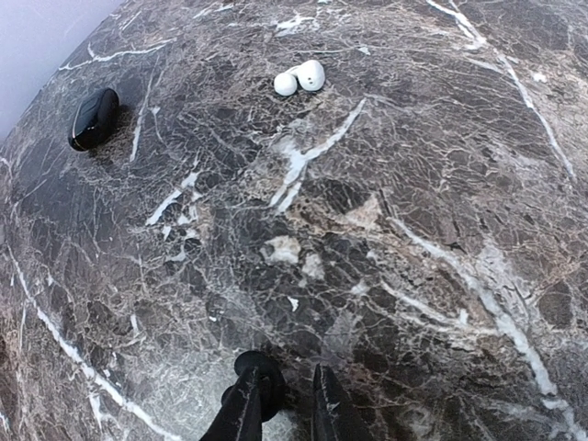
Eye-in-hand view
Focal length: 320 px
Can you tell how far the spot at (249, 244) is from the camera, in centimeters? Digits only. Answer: 13.3
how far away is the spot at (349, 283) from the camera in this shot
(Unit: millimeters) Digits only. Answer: 113
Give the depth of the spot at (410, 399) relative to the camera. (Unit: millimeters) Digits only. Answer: 90
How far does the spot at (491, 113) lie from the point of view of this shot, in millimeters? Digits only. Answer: 119
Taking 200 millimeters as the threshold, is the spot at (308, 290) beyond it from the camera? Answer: no
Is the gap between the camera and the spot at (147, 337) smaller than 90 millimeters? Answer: no
